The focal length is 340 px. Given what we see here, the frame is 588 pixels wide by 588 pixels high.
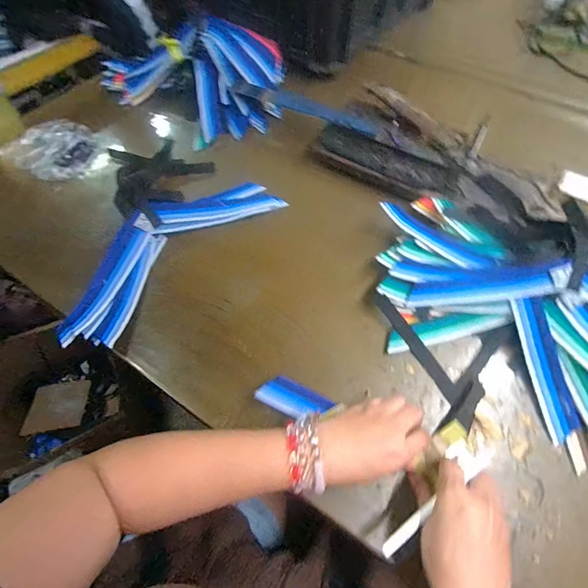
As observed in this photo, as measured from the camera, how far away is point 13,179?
0.633m

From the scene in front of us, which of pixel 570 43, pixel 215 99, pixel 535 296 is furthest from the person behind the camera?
pixel 570 43

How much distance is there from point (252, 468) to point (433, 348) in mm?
264

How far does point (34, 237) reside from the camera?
605 millimetres

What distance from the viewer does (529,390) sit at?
408 mm

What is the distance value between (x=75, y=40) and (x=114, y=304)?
0.821 metres

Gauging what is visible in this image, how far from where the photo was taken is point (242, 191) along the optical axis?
56.6 centimetres

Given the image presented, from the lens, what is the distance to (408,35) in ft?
3.107

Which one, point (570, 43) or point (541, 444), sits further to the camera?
point (570, 43)

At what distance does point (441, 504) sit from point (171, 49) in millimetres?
878

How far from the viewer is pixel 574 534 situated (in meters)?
0.338

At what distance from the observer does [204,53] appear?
0.626 meters

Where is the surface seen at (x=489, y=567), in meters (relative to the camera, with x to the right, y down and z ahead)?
(0.151, 0.211, 0.261)

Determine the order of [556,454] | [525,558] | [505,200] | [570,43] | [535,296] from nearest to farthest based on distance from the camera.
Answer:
[525,558]
[556,454]
[535,296]
[505,200]
[570,43]

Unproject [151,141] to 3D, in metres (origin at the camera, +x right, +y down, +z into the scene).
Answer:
(-0.319, -0.344, 0.761)

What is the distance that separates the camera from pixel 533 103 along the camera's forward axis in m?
0.800

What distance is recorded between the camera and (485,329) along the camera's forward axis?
43.9cm

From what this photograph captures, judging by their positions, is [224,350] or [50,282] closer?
[224,350]

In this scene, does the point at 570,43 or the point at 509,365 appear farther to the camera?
the point at 570,43

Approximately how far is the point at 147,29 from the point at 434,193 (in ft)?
2.527

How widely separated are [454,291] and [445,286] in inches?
0.47

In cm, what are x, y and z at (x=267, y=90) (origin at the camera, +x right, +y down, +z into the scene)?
(-5.4, -41.1, 68.5)

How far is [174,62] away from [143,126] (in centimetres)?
14.8
